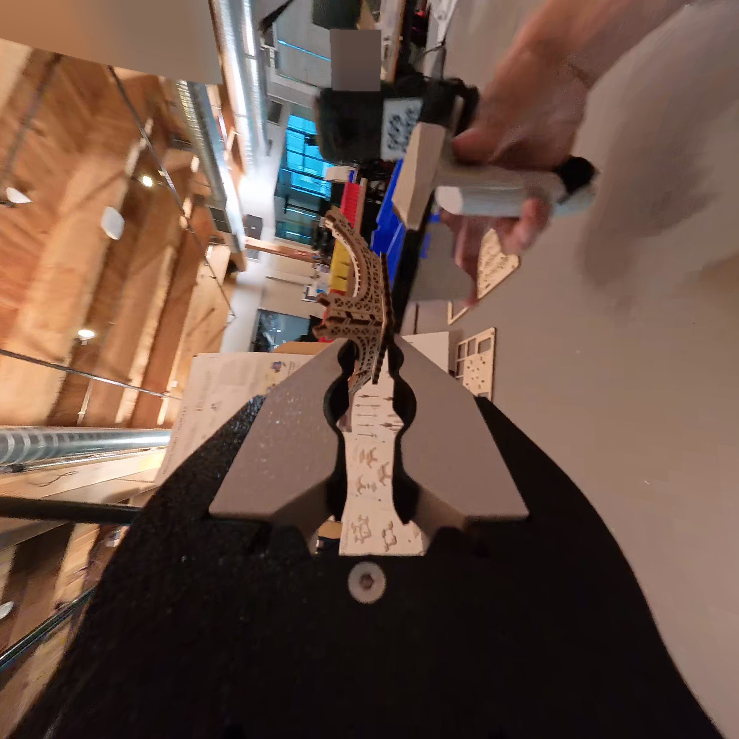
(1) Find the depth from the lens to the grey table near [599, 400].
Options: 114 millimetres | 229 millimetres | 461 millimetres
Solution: 229 millimetres
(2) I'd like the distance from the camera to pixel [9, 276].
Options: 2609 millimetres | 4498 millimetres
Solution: 2609 millimetres
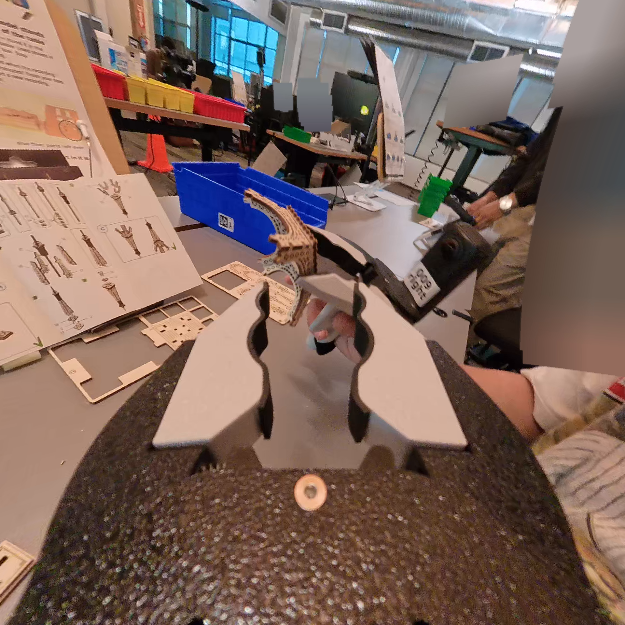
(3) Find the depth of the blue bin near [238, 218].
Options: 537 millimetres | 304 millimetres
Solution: 537 millimetres
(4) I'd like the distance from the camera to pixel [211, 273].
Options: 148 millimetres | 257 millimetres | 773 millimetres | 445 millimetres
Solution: 445 millimetres
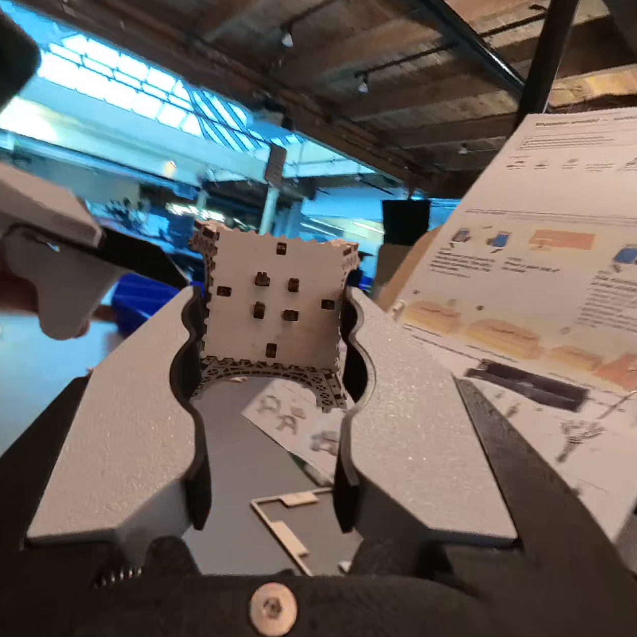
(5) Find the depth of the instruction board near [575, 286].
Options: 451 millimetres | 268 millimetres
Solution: 451 millimetres
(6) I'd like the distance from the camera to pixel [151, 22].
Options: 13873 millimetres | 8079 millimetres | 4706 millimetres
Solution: 4706 millimetres
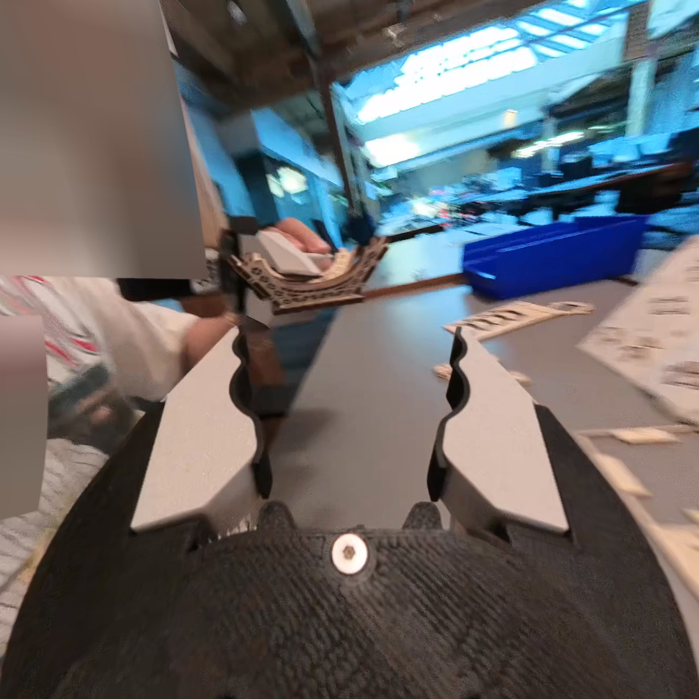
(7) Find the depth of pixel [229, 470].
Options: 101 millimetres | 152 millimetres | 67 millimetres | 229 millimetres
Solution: 67 millimetres
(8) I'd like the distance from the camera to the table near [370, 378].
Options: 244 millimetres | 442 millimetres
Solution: 442 millimetres
